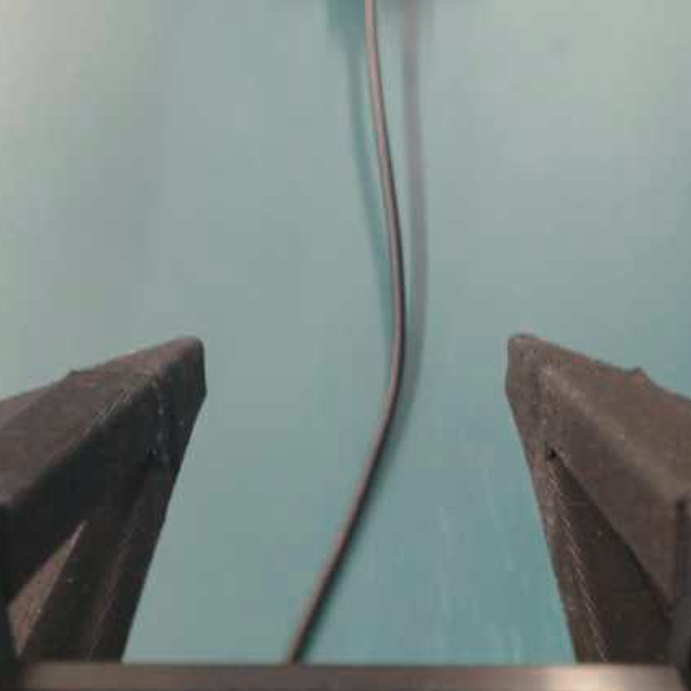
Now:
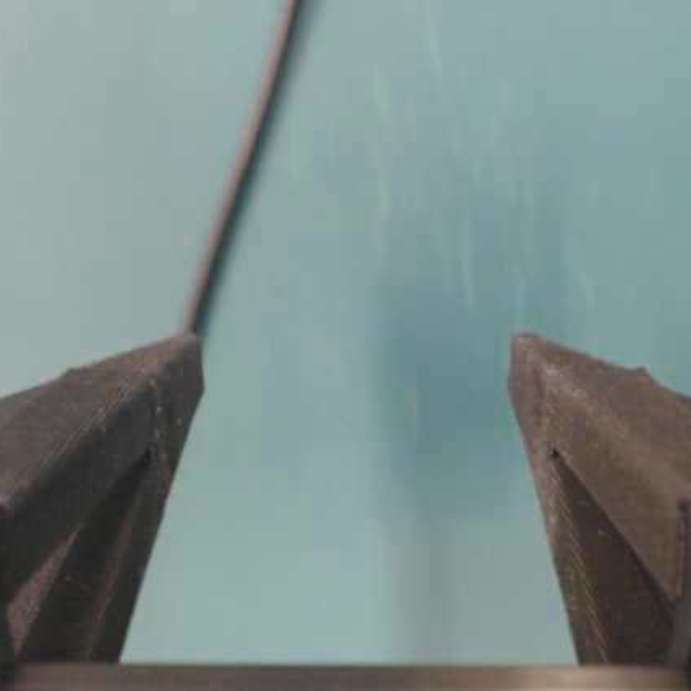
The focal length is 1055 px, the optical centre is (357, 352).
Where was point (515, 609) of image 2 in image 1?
out of view
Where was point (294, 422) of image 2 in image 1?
out of view
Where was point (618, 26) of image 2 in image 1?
hidden
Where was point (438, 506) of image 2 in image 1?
out of view
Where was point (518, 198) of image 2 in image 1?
hidden
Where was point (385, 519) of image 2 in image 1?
out of view
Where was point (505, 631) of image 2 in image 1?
out of view
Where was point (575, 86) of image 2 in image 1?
hidden
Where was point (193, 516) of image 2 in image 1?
out of view
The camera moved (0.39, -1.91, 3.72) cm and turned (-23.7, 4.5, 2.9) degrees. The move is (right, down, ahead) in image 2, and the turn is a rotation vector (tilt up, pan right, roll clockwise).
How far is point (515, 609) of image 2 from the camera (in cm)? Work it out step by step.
Match in image 1: out of view, so can't triangulate
Estimated depth: about 20.8 cm
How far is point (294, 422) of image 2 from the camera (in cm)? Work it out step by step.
Match in image 1: out of view, so can't triangulate
Estimated depth: about 21.1 cm
